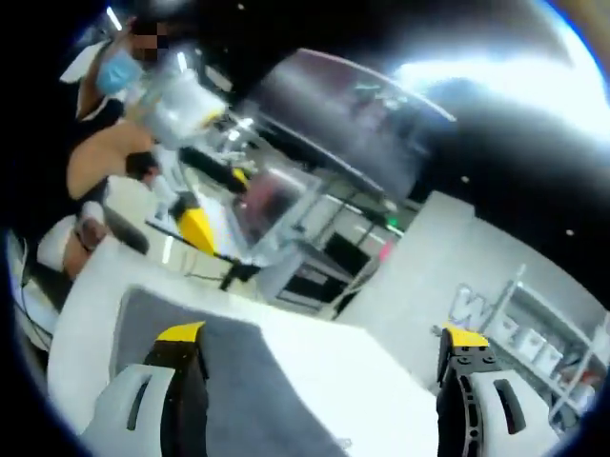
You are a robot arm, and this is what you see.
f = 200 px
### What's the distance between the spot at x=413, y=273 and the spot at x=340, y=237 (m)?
1.693 metres

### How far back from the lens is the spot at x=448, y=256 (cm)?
224.0 centimetres

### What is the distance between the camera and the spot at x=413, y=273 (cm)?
243.5 centimetres

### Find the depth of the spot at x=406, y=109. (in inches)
16.8 inches

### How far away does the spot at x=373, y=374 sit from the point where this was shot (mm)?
571 millimetres

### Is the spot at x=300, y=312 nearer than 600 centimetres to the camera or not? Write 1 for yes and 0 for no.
1

